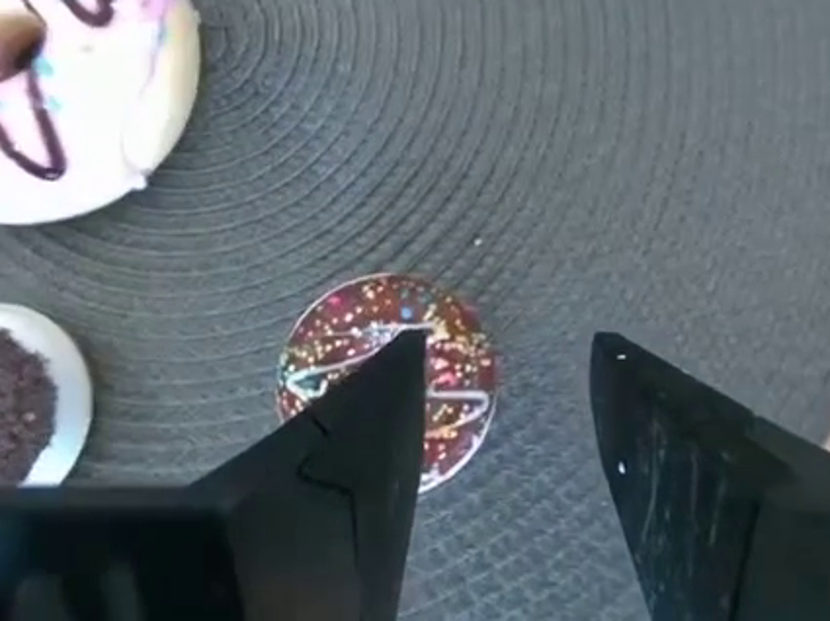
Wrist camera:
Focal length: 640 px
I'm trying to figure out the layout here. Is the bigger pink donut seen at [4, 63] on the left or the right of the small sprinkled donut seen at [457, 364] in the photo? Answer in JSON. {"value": "left"}
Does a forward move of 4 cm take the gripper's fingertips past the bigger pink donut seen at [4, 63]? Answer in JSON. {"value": false}
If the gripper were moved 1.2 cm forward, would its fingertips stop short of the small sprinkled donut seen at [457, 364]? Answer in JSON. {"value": true}
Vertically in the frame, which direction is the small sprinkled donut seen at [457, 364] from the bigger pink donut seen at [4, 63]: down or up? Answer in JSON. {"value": "down"}
